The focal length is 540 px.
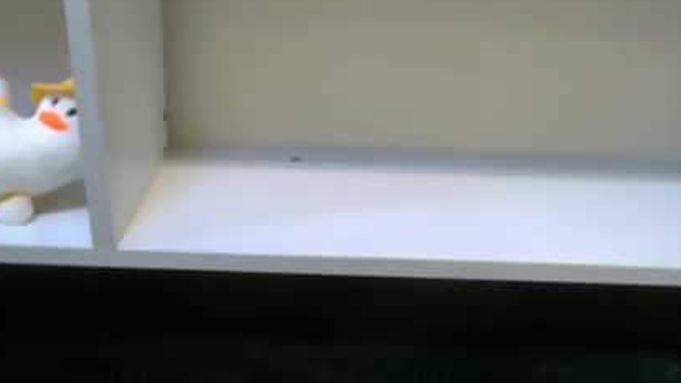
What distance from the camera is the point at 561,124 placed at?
513 mm

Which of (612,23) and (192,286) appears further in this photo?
(612,23)

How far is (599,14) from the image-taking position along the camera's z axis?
18.87 inches

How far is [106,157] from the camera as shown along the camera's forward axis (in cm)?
27.9

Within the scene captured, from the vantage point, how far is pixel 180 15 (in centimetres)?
43.6

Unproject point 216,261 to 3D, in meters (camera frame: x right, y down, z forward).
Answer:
(-0.072, 0.040, 0.304)

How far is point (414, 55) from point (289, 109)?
4.47 inches

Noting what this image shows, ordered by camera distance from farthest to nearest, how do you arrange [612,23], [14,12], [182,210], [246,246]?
[612,23]
[14,12]
[182,210]
[246,246]

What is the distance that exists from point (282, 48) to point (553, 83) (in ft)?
0.763

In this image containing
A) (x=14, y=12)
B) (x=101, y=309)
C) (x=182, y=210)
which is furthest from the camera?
(x=14, y=12)

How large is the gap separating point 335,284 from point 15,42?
1.068 feet

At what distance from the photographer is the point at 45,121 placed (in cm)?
31.3

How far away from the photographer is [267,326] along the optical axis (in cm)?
38.0

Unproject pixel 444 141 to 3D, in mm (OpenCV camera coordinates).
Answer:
(91, -44, 509)

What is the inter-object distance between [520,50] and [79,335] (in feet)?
1.358

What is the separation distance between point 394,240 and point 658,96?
31.5 cm

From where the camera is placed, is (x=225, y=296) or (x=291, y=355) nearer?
(x=291, y=355)

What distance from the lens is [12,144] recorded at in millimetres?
302

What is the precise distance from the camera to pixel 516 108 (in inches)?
19.77

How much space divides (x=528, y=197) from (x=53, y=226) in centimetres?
33.6

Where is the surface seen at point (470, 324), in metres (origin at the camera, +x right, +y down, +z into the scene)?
(0.095, 0.099, 0.407)

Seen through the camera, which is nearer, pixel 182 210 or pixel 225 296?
pixel 182 210

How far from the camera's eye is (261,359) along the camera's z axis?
13.68 inches
